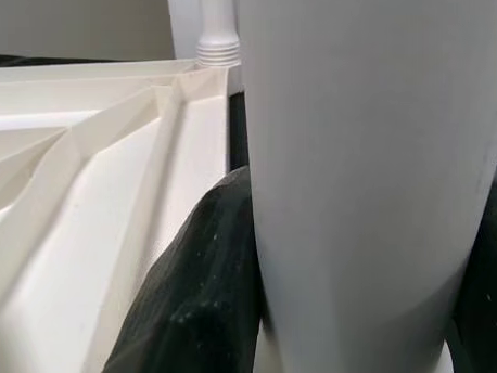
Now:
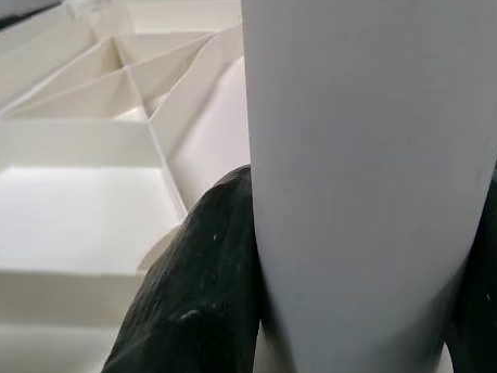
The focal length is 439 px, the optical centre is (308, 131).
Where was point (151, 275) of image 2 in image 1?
on the gripper
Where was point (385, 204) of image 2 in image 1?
out of view
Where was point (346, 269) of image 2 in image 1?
out of view
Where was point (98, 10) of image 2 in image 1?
out of view
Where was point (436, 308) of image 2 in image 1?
on the gripper
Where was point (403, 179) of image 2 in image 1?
out of view
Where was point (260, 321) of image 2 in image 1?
on the gripper
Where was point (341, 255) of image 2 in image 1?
out of view
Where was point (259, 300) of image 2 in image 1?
on the gripper
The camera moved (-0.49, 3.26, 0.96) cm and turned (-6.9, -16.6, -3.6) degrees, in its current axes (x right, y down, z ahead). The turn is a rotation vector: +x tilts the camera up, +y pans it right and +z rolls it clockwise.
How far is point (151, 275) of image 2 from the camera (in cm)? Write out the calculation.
Match in image 1: it moves with the camera, so can't triangulate
Depth ≈ 6.1 cm
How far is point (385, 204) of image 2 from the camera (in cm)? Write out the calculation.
Match in image 1: out of view, so can't triangulate
Depth ≈ 5.6 cm
